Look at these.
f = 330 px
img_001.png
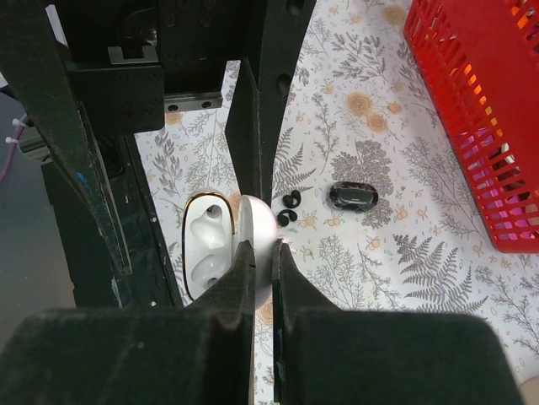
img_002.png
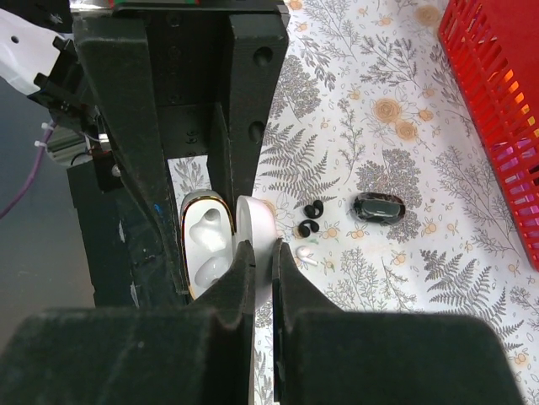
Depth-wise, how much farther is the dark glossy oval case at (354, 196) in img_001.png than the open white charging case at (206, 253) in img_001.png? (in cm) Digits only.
29.3

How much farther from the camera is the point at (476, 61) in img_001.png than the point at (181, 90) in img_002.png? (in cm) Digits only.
23.6

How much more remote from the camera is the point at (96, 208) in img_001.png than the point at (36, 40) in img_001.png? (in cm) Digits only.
3.2

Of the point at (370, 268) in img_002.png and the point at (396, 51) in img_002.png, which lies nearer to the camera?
point at (370, 268) in img_002.png

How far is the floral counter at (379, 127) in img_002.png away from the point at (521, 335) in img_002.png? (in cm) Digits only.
31.9

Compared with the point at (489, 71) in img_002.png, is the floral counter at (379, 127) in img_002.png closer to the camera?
no

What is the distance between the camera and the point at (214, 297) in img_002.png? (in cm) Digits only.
8.3

